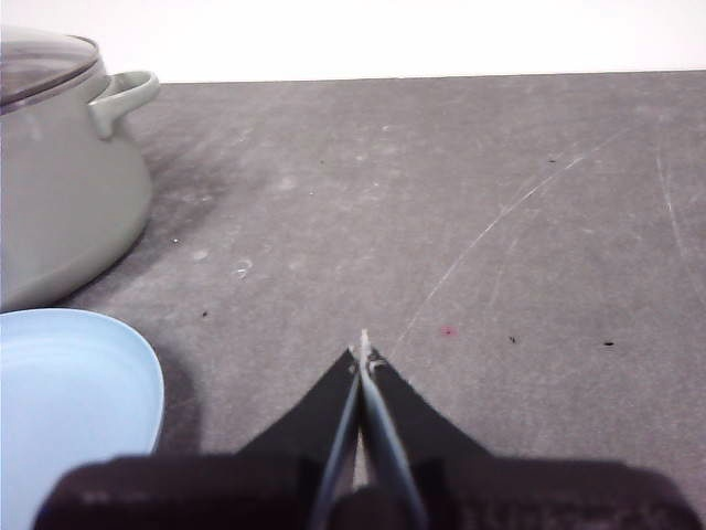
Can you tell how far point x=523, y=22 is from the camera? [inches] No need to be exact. about 26in
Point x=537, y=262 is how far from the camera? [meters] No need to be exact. about 0.35m
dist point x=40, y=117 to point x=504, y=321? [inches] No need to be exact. about 12in
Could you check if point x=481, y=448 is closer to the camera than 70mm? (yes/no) no
